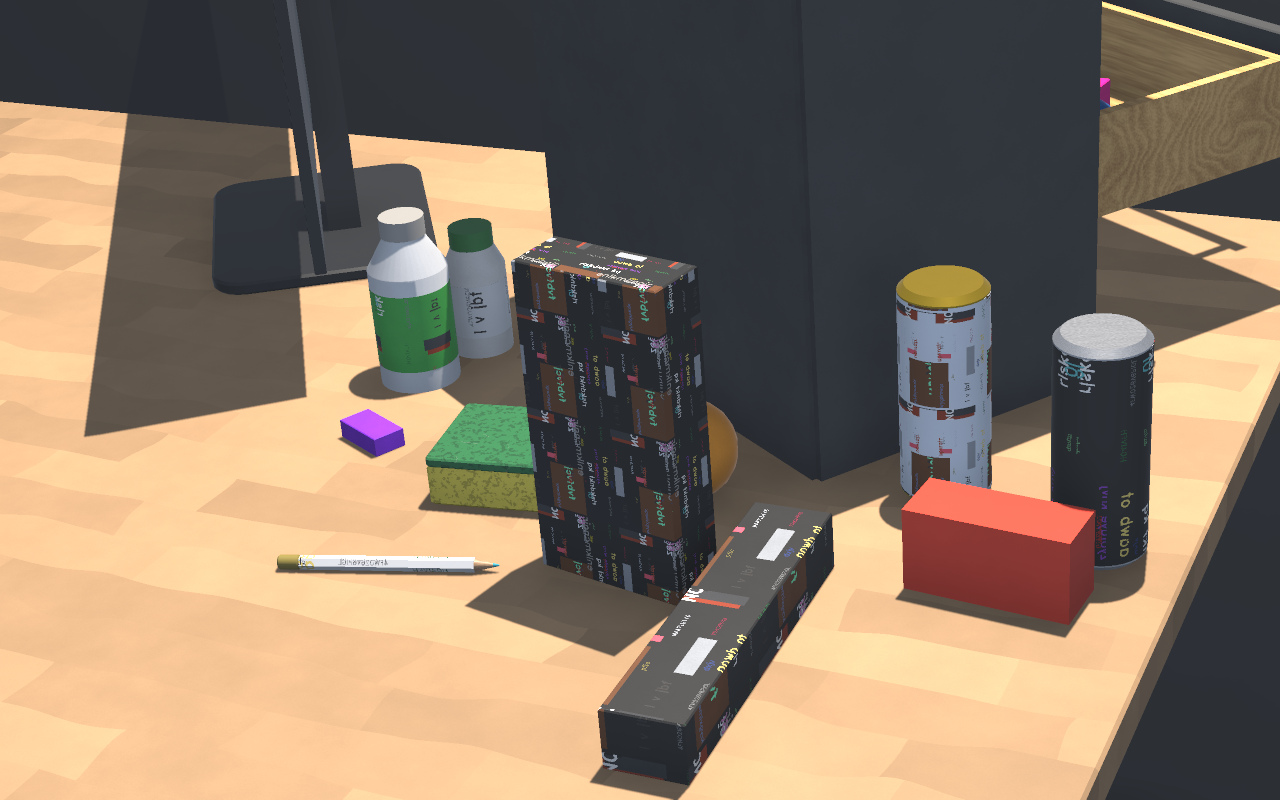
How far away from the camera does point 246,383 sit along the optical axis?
150.9 cm

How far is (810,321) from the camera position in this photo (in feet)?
4.212

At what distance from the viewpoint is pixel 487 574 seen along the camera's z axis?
1258mm

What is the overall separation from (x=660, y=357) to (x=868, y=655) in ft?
0.622

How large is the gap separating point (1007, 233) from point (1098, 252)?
0.942 feet

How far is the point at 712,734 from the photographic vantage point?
1087 millimetres

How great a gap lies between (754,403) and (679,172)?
0.149 m

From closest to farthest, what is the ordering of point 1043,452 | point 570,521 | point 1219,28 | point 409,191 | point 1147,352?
point 1147,352 → point 570,521 → point 1043,452 → point 1219,28 → point 409,191

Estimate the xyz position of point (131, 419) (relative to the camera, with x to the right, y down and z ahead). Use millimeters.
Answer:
(-337, 13, 1472)

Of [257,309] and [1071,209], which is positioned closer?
[1071,209]

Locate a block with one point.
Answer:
(999,550)

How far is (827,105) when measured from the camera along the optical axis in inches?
48.40

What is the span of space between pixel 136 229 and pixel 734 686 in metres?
0.860

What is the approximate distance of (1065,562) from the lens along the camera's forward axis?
3.779 ft

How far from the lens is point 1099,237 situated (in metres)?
1.625

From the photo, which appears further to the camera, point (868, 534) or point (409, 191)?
point (409, 191)

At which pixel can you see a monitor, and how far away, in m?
(274,206), 1.779 m

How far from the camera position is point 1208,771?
1.931 meters

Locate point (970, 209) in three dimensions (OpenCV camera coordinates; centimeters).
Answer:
(19.6, -11.3, 131.3)
